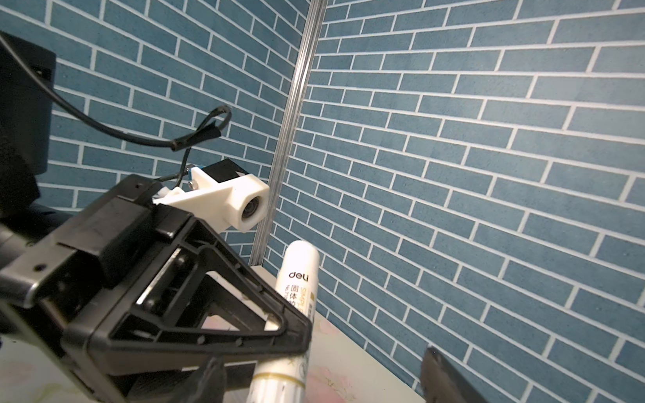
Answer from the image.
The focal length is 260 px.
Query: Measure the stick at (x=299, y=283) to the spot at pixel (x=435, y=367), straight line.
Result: about 8.2 cm
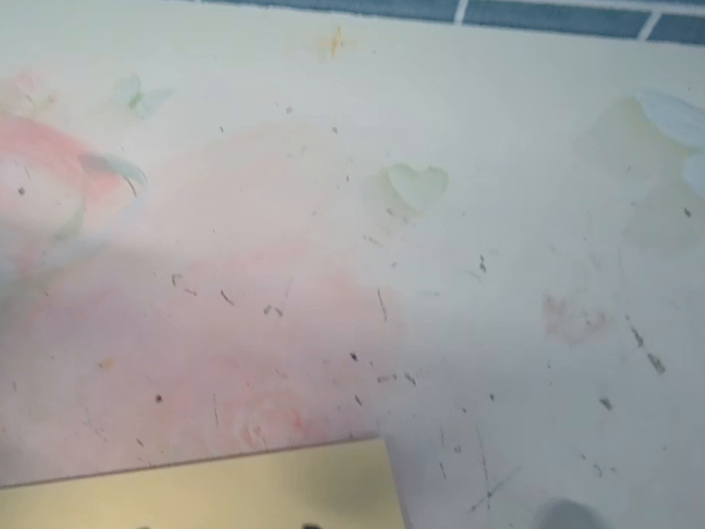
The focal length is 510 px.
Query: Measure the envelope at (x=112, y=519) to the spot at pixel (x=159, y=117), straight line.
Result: about 23.5 cm
